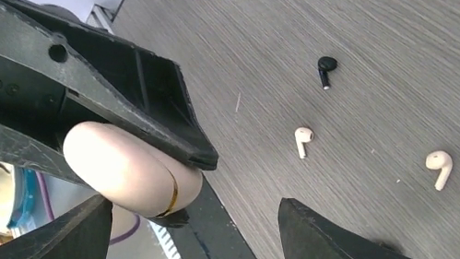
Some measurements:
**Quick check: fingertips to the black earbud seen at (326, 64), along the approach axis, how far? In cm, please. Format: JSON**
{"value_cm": 22.0}

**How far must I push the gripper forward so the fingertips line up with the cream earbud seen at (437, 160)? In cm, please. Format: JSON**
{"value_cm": 10.4}

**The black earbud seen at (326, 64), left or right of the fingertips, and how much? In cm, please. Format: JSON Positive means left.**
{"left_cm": -12.6}

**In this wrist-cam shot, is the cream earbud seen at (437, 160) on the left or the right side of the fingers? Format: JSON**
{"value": "right"}

